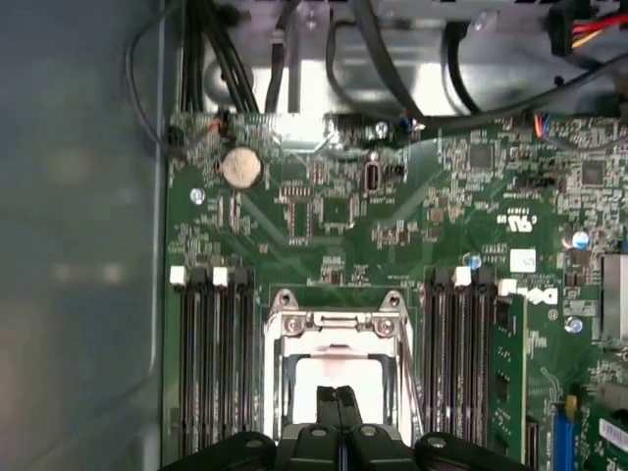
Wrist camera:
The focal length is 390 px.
How far are the point at [568, 393] and the green motherboard near [342, 212] from each other?
Answer:
My estimate is 14.9cm.
How far are the point at [311, 124] and the point at [531, 308] from each other?
Answer:
My estimate is 14.8cm.
How far are the point at [307, 453] and the point at [89, 342] from each other?
Answer:
My estimate is 9.4cm.
How far are the point at [121, 47] and the point at [215, 236] from each other?
Answer:
My estimate is 9.3cm.
